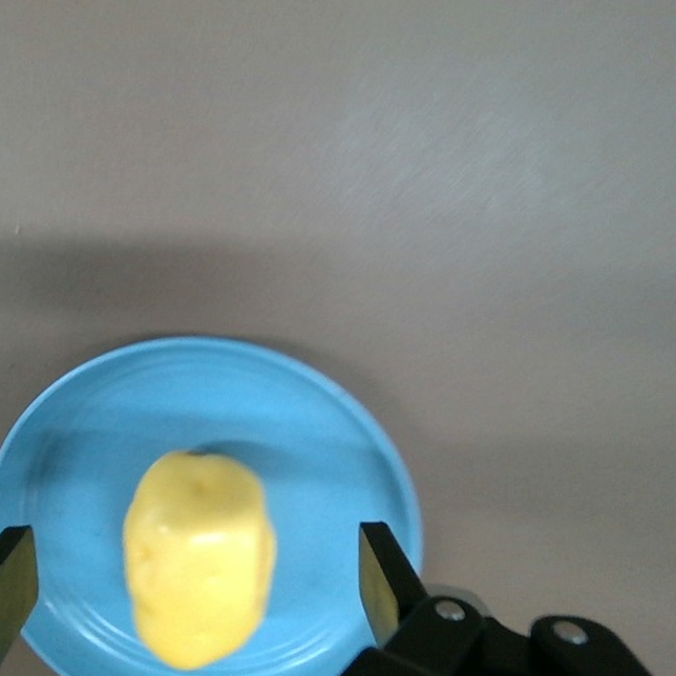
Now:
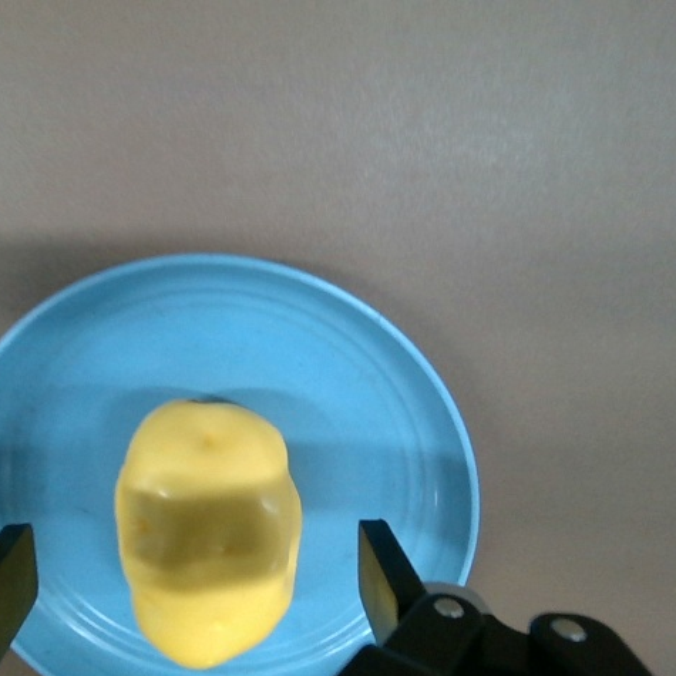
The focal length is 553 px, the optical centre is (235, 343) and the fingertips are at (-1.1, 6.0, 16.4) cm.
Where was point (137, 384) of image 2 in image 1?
[147, 432]
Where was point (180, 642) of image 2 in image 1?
[169, 648]
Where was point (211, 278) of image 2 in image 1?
[209, 355]
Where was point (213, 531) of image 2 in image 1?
[202, 560]
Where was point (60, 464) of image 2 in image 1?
[79, 493]
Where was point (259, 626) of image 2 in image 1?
[237, 636]
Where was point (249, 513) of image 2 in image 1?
[231, 546]
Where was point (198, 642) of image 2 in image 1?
[184, 649]
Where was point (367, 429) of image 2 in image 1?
[336, 462]
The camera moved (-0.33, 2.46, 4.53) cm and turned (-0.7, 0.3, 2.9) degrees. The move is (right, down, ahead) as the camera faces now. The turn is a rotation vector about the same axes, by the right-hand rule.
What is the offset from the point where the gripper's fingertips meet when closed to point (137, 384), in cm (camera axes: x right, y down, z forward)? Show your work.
Same point in image 1: (147, 432)
Lens distortion: small
Without the rotation = (147, 432) rotated by (0.7, -0.3, -2.9) degrees = (149, 430)
Parallax in y = 430 - 384 = 46 px
Pixels from centre = 430 - 343 = 87 px
Depth = (focal length * move down - pixels from centre * move ahead) / parallax = (553 * 2.46 - 87 * 4.53) / 46 = (1360.38 - 394.11) / 46 = 966.27 / 46 = 21.0 cm
Right of the camera = (x - centre x) * depth / focal length = (137 - 235) * 21.0 / 553 = -3.7 cm
Down from the camera = (y - centre y) * depth / focal length = (384 - 343) * 21.0 / 553 = 1.6 cm
Offset = (right, down, depth) - fingertips = (-3.7, 1.6, 21.0) - (-1.1, 6.0, 16.4) = (-2.6, -4.4, 4.6) cm
Between the fingers? no
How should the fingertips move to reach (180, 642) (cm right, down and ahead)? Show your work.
Same point in image 1: (169, 648)
Lens distortion: small
Without the rotation = (169, 648) rotated by (0.7, -0.3, -2.9) degrees = (182, 642)
Parallax in x = 182 - 180 = 2 px, too small to triangulate
Depth by eye: about 18.0 cm
Right of the camera = (x - centre x) * depth / focal length = (180 - 235) * 18.0 / 553 = -1.8 cm
Down from the camera = (y - centre y) * depth / focal length = (642 - 343) * 18.0 / 553 = 9.7 cm
Offset = (right, down, depth) - fingertips = (-1.8, 9.7, 18.0) - (-1.1, 6.0, 16.4) = (-0.7, 3.7, 1.6) cm
Between the fingers? no
